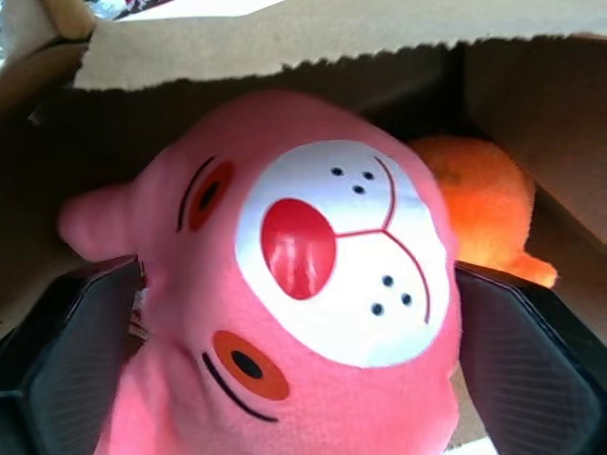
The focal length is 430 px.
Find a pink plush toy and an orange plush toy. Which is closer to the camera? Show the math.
Pink plush toy: at (287, 229), depth ≈ 7.3 cm
Orange plush toy: at (488, 191), depth ≈ 14.3 cm
Comparison: 7.3 < 14.3
Closer to the camera: pink plush toy
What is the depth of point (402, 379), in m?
0.07
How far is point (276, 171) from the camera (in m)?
0.08
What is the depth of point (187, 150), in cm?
9.6
